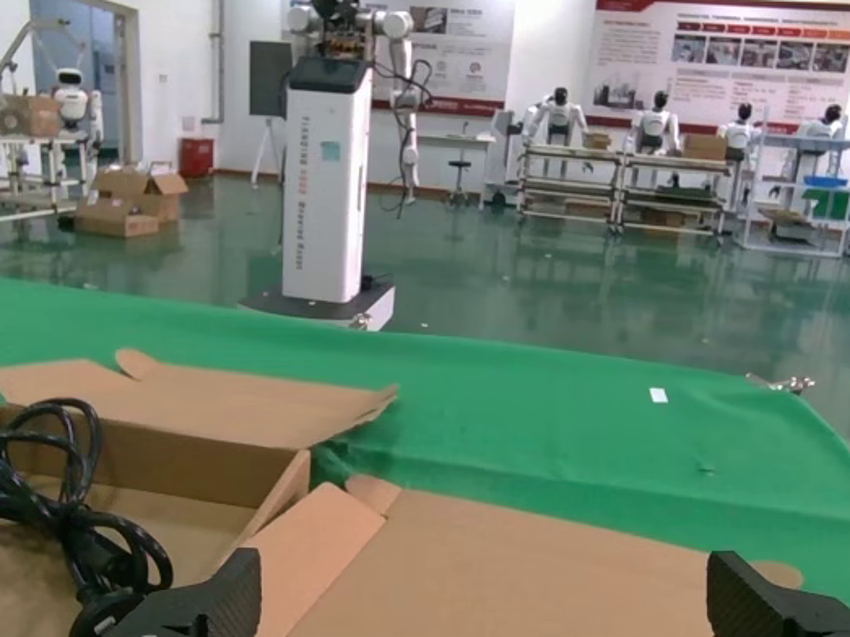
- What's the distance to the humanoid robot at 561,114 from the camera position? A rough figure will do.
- approx. 6423 millimetres
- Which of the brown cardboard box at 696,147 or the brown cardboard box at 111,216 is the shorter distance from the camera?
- the brown cardboard box at 111,216
